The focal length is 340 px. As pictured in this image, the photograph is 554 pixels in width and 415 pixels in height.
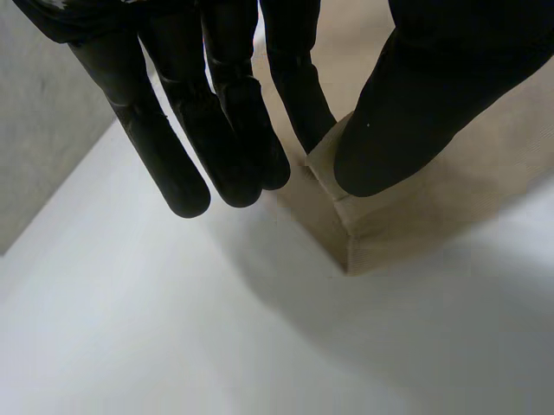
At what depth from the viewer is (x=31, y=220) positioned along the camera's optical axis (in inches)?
20.26

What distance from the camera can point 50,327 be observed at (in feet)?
1.13

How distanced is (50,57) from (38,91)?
50 mm

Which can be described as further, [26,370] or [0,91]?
[0,91]

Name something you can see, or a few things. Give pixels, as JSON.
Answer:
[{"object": "shorts", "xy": [408, 215]}]

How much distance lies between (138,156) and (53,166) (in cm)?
17.3

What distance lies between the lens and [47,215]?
488mm

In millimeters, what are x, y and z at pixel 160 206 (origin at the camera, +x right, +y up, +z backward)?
(-124, 4, -358)

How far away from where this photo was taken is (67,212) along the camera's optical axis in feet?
1.52

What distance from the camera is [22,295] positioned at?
16.19 inches

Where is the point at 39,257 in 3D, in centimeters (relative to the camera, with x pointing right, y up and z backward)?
(-31.1, -6.1, -43.9)

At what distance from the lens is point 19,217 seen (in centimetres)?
50.5

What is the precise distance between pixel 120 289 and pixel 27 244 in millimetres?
259

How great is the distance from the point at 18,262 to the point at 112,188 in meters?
0.18

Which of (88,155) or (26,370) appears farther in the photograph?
(88,155)

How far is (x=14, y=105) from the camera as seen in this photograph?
1.510ft

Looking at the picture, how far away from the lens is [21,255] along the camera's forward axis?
47.0cm
